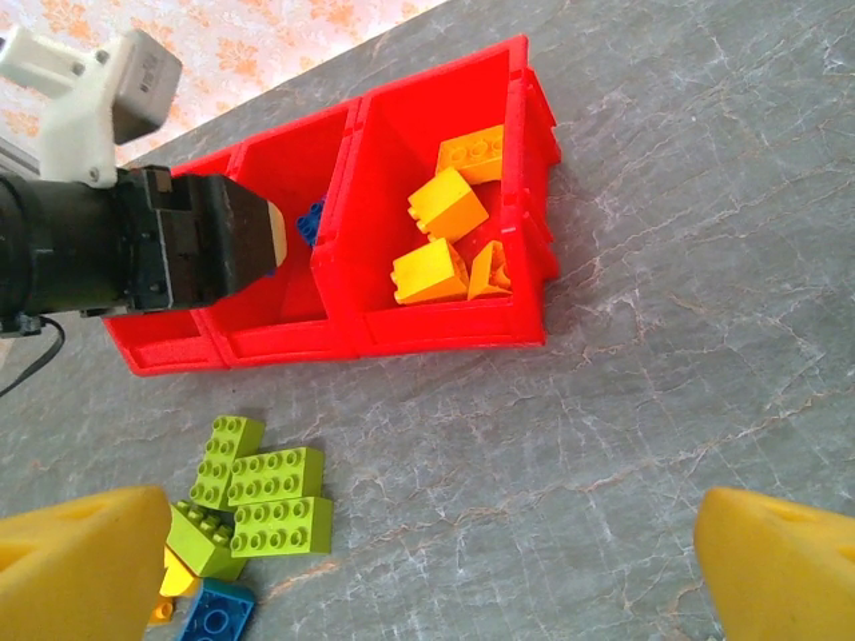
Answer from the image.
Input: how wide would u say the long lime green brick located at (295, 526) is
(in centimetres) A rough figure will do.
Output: About 3 cm
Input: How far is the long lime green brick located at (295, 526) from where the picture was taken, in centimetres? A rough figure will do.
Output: About 31 cm
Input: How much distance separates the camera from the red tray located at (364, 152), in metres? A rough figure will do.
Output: About 0.34 m
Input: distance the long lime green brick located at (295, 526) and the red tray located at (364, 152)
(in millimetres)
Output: About 238 mm
